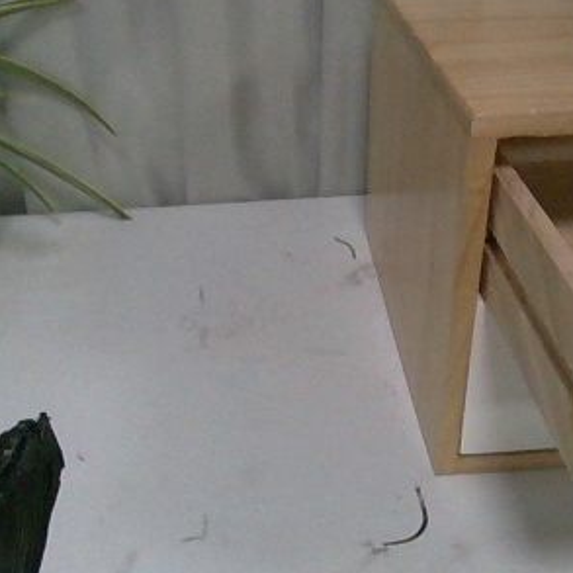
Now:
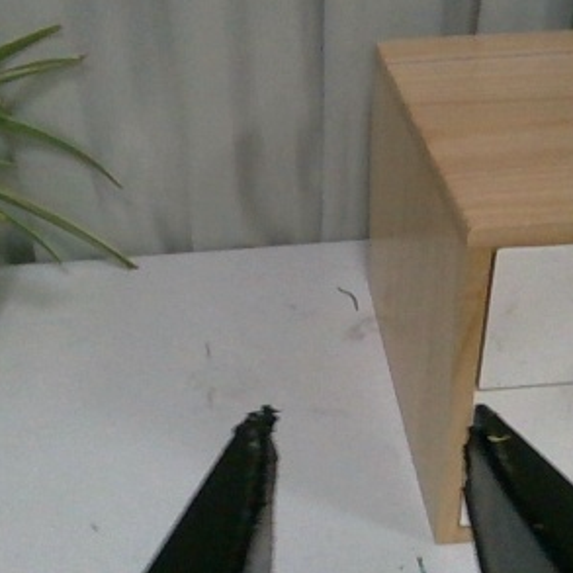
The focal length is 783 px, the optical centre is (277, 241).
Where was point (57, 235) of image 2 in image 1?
[50, 182]
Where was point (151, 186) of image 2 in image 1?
[146, 135]
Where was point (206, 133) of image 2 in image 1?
[202, 79]
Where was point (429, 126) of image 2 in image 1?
[430, 38]
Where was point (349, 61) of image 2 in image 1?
[348, 3]
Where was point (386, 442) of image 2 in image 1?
[383, 380]
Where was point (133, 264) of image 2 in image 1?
[127, 216]
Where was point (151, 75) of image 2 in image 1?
[147, 16]
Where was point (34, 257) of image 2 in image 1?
[25, 208]
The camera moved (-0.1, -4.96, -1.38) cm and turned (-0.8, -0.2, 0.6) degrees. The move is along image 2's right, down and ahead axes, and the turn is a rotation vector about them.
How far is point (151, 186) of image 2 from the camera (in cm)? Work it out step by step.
In image 1: (146, 135)
Lens distortion: small
Corrected for the turn = (146, 135) rotated by (0.8, 0.2, -0.6) degrees = (147, 125)
Parallax in y = 125 - 186 = -61 px
Pixels from centre = 125 - 241 = -116 px
Depth = (focal length × move down - pixels from centre × move ahead) / parallax = (783 × (-4.96) - (-116) × (-1.38)) / (-61) = (-3883.68 - 160.08) / (-61) = -4043.76 / (-61) = 66.3 cm
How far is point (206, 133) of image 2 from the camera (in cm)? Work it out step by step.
In image 1: (202, 79)
Lens distortion: small
Corrected for the turn = (202, 79) rotated by (0.8, 0.2, -0.6) degrees = (203, 68)
Parallax in y = 68 - 133 = -65 px
Pixels from centre = 68 - 241 = -173 px
Depth = (focal length × move down - pixels from centre × move ahead) / parallax = (783 × (-4.96) - (-173) × (-1.38)) / (-65) = (-3883.68 - 238.74) / (-65) = -4122.42 / (-65) = 63.4 cm
